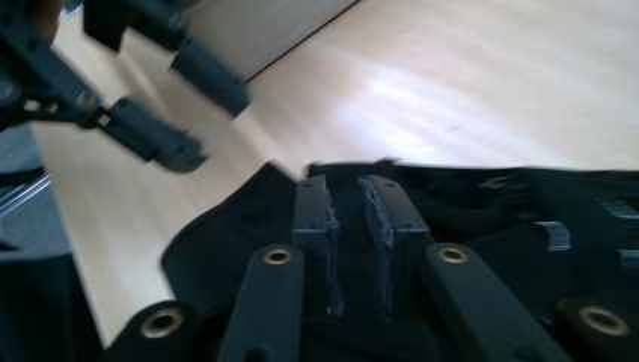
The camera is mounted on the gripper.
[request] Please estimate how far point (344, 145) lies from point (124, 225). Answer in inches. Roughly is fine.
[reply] 6 in.
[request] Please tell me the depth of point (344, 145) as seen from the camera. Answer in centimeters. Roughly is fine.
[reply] 21 cm.
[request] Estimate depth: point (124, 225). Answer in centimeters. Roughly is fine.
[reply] 22 cm.
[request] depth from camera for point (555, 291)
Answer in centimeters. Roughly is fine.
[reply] 14 cm.
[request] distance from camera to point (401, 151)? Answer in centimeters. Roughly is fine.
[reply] 20 cm.
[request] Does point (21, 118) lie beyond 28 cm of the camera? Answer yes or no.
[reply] No.
